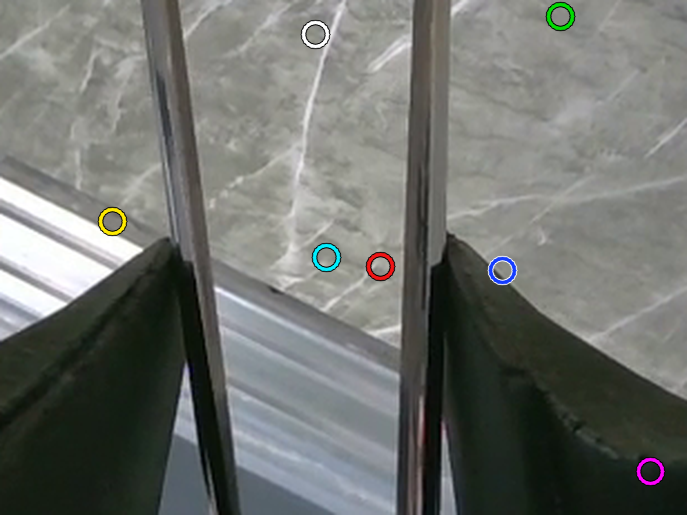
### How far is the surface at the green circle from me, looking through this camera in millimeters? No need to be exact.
262mm

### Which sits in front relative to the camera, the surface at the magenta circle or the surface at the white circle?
The surface at the magenta circle

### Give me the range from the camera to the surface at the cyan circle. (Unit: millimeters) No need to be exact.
336mm

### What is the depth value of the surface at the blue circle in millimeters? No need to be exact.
319mm

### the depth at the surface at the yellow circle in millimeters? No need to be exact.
353mm

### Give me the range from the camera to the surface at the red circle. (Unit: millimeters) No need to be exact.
331mm

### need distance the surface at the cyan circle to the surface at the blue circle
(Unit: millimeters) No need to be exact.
66mm

